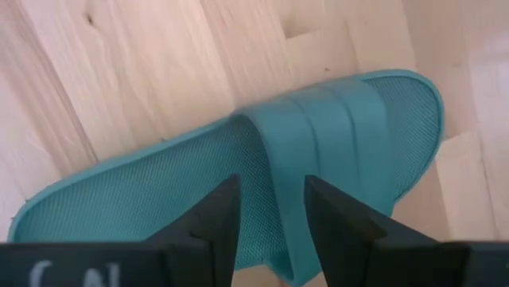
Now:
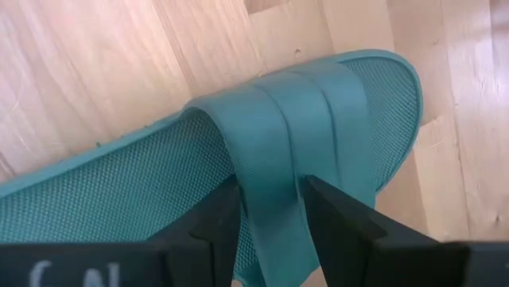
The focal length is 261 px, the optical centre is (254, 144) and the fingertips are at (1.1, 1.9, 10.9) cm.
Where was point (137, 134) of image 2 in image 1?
[192, 134]
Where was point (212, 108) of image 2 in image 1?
[254, 116]
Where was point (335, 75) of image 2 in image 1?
[358, 92]
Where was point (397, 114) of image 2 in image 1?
[419, 128]
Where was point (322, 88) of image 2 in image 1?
[346, 103]
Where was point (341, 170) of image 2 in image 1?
[361, 176]
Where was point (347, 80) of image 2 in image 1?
[368, 97]
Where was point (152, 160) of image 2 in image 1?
[205, 153]
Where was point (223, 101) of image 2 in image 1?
[262, 110]
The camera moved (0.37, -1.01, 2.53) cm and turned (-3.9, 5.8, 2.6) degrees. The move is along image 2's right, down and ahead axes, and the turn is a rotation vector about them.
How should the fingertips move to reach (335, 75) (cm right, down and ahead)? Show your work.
Match in image 1: (358, 92)
Lens distortion: small
With the camera's turn undone = (358, 92) rotated by (3.9, -5.8, -2.6) degrees = (327, 71)
Shift in x = 327 - 335 = -8 px, too small to triangulate
Depth by eye ≈ 11.7 cm
Right of the camera = (x - centre x) × depth / focal length = (335 - 254) × 11.7 / 261 = 3.6 cm
Down from the camera = (y - centre y) × depth / focal length = (75 - 144) × 11.7 / 261 = -3.1 cm
From the fingertips = (right, down, depth) - fingertips = (3.6, -3.1, 11.7) - (1.1, 1.9, 10.9) = (2.5, -5.0, 0.8) cm
Is that point where the fingertips would close? no
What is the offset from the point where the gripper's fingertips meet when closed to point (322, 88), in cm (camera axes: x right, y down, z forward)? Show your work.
Match in image 1: (346, 103)
Lens distortion: small
With the camera's turn undone = (346, 103) rotated by (3.9, -5.8, -2.6) degrees = (316, 83)
Shift in x = 316 - 322 = -6 px, too small to triangulate
Depth by eye ≈ 11.1 cm
Right of the camera = (x - centre x) × depth / focal length = (322 - 254) × 11.1 / 261 = 2.9 cm
Down from the camera = (y - centre y) × depth / focal length = (88 - 144) × 11.1 / 261 = -2.4 cm
From the fingertips = (right, down, depth) - fingertips = (2.9, -2.4, 11.1) - (1.1, 1.9, 10.9) = (1.8, -4.3, 0.2) cm
Is that point where the fingertips would close? no
